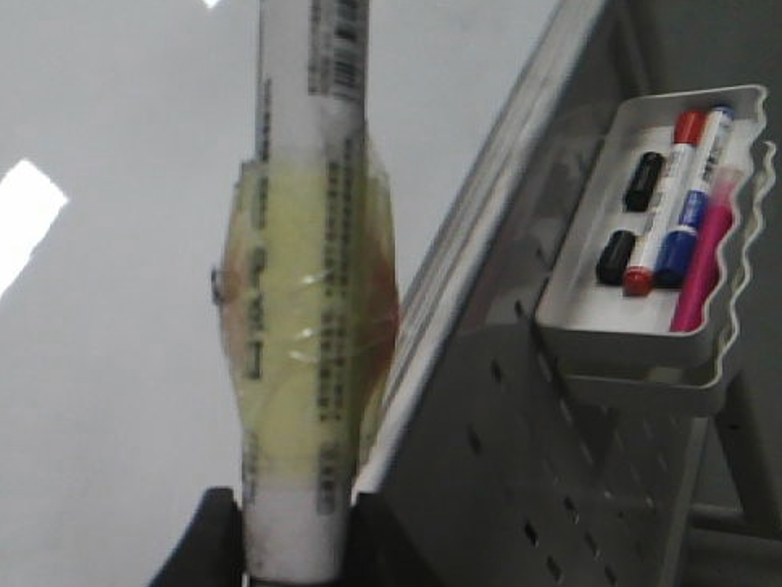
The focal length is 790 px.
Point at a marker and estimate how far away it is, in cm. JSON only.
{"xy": [303, 162], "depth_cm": 10.8}
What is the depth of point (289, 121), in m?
0.108
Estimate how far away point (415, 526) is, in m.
0.332
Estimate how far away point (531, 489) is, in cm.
43.9
